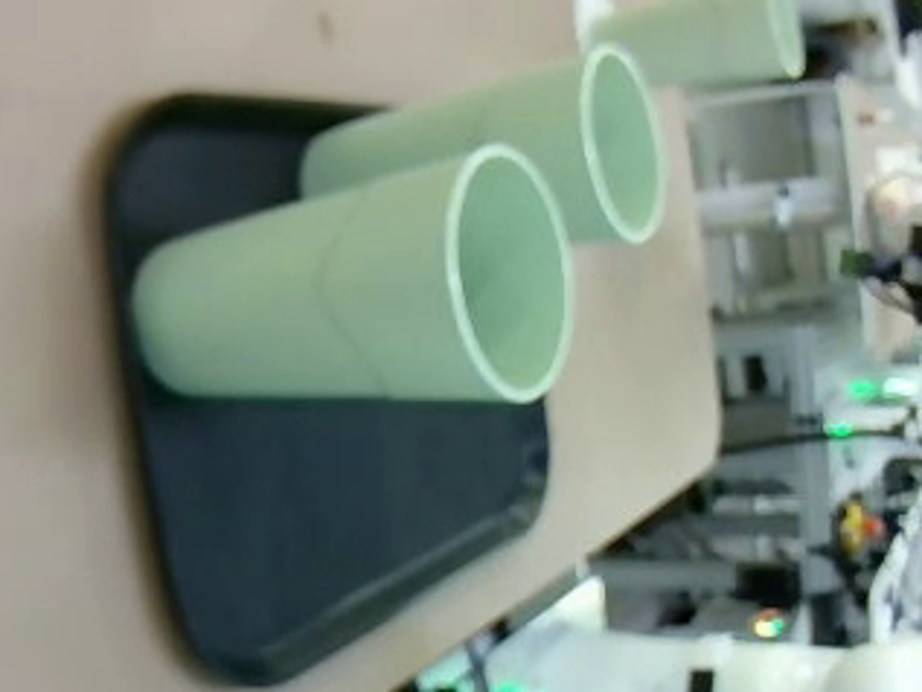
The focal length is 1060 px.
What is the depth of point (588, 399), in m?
0.777
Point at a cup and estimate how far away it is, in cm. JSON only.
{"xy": [405, 286], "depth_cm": 32.8}
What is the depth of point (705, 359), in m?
1.011
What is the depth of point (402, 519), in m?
0.568
